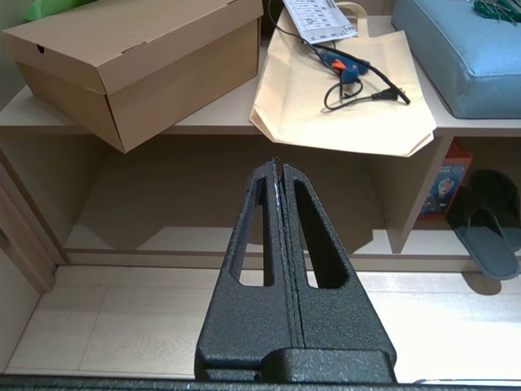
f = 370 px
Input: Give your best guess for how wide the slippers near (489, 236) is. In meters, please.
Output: Approximately 0.091 meters
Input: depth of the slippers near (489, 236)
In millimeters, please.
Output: Approximately 856 millimeters
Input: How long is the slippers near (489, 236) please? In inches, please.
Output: Approximately 8.6 inches
